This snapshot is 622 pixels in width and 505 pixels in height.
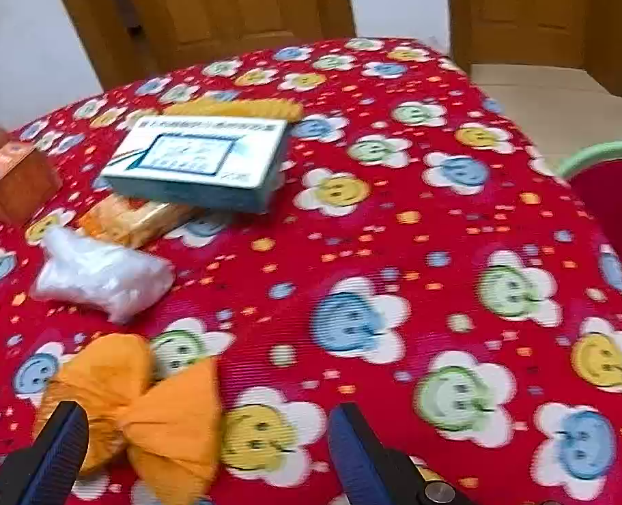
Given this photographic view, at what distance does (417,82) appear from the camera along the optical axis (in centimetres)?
31.8

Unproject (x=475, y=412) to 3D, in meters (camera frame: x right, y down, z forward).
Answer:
(0.061, 0.053, 0.135)

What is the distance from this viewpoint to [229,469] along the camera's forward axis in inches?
5.05

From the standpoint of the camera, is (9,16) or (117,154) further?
(9,16)

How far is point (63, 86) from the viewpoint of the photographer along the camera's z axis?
4.497ft

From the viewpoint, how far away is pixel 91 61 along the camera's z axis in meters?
1.318

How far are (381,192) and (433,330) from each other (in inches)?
3.41

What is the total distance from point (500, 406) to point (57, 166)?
1.143 feet

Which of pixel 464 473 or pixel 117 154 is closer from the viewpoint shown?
pixel 464 473

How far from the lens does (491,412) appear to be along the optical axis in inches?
5.27

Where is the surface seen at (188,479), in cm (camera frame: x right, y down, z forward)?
(-3.7, 7.3, 11.7)

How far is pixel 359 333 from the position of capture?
163mm

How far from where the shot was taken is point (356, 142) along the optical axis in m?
0.259

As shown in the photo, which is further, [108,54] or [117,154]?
[108,54]

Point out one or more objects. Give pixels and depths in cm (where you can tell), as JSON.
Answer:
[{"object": "twisted orange paper scrap", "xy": [146, 418], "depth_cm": 12.3}, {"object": "scrunched clear plastic bag", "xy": [102, 278]}, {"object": "teal-and-white flat carton", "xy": [197, 162], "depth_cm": 19.3}]

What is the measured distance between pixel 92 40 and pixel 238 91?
133.1cm

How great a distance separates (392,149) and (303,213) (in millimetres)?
75

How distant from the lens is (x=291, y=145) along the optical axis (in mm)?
263
